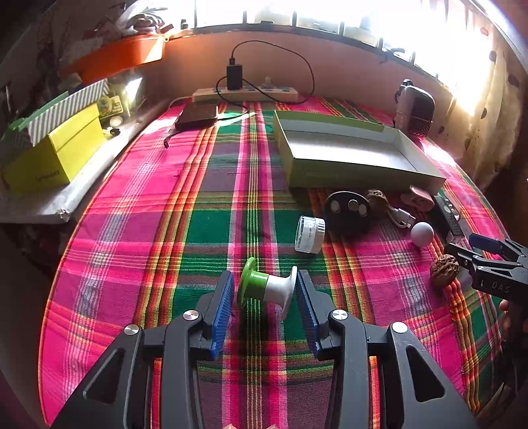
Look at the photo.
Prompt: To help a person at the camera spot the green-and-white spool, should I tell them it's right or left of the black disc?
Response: Left.

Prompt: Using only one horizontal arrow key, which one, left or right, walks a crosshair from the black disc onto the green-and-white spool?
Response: Left.

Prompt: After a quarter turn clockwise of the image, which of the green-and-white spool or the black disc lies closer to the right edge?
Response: The black disc.

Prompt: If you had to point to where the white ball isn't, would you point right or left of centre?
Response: Left.

